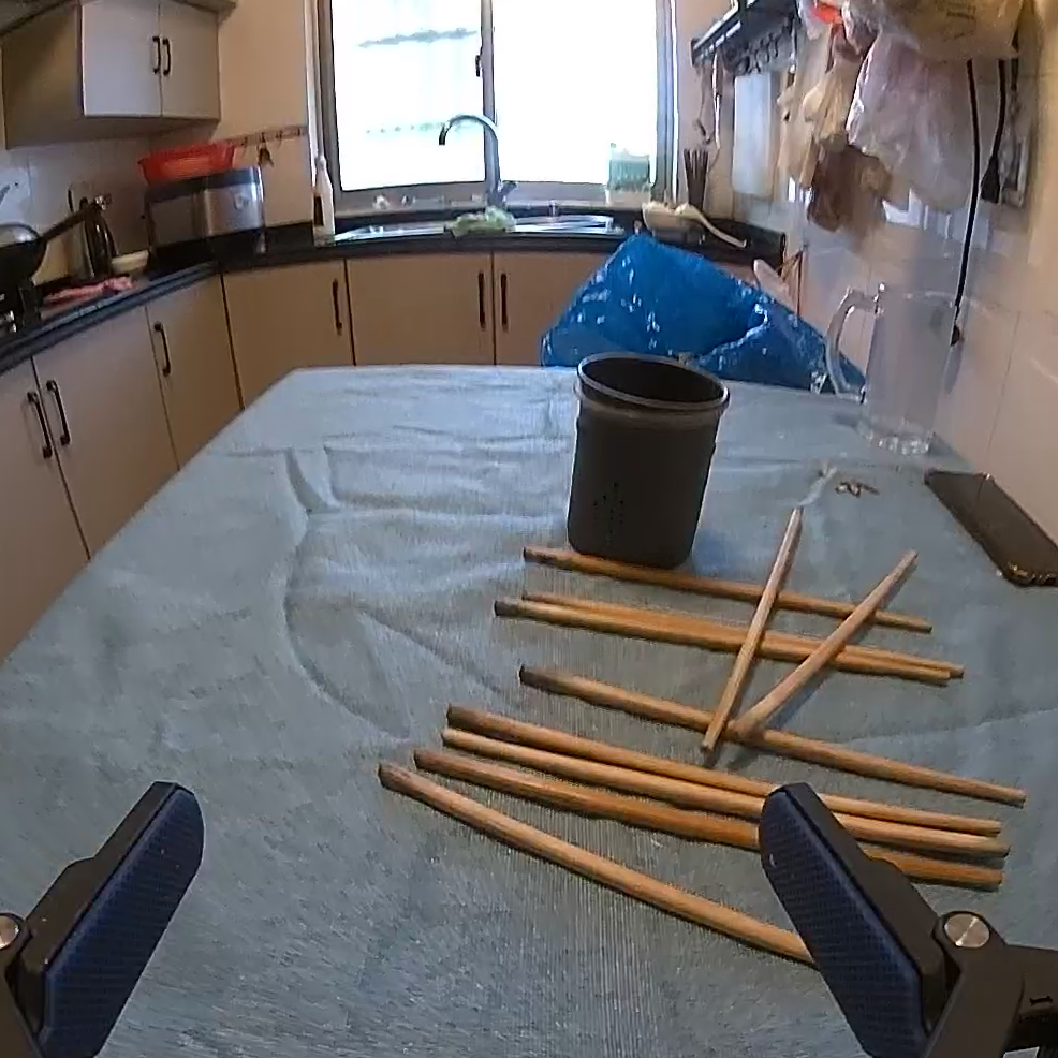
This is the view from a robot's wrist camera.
Input: When the black cup is moved to the black phone, does it go right or left in the photo?
Output: right
Input: With respect to the camera, is the blue plastic bag @ (656, 300) moved farther or closer when it's brought to the black cup?
Output: closer
Input: Is the black cup too wide to fit between the fingers when they open to 4.8 cm?
Output: yes
Input: Hey, how would you shift the black phone @ (1001, 528) so it ends up where the blue plastic bag @ (656, 300) is? Use the camera's left/right, up/down and forward/back.
Output: left: 14.8 cm, up: 37.2 cm and forward: 46.7 cm
